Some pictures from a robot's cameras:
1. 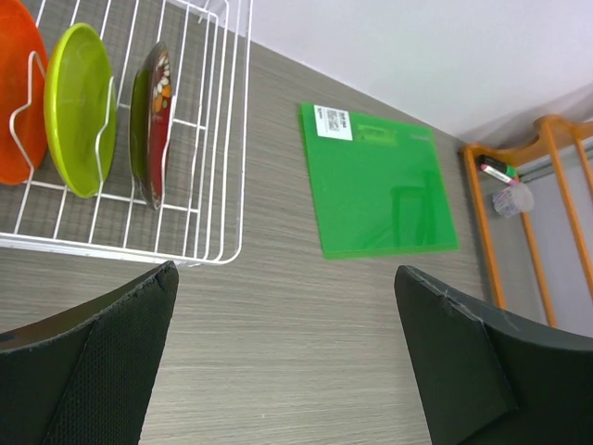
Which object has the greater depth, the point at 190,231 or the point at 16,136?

point at 190,231

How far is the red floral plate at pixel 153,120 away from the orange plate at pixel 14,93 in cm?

11.6

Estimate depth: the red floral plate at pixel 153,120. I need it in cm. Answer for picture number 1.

30.7

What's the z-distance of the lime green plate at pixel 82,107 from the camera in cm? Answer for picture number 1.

32.3

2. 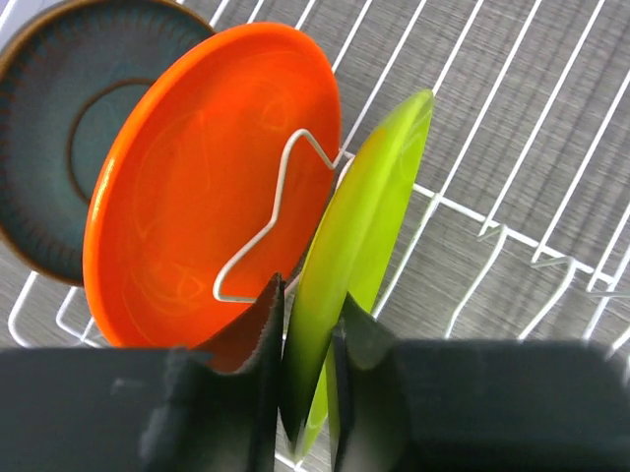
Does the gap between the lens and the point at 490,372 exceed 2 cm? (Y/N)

Y

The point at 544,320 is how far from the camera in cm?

22.3

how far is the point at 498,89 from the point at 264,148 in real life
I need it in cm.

15.7

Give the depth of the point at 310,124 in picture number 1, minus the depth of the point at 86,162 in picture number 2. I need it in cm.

41.0

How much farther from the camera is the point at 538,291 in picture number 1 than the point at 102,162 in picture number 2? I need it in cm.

60.5

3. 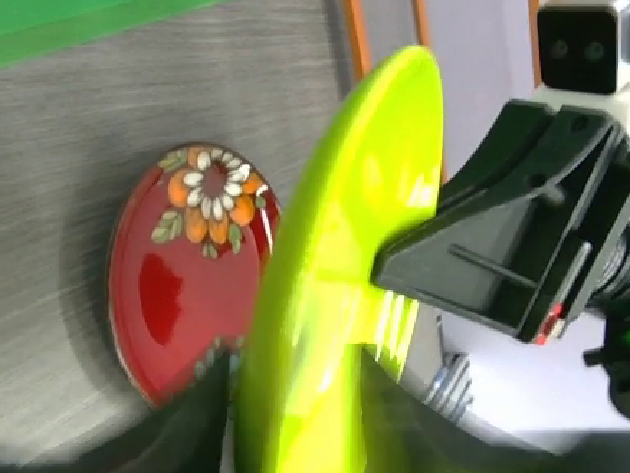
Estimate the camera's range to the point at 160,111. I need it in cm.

31.1

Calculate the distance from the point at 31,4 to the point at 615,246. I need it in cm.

26.9

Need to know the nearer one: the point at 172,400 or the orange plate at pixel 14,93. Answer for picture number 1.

orange plate at pixel 14,93

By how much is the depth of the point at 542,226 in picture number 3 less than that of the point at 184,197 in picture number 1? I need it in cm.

19.7

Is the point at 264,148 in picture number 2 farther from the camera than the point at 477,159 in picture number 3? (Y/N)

N

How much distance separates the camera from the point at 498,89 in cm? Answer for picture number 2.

23.4

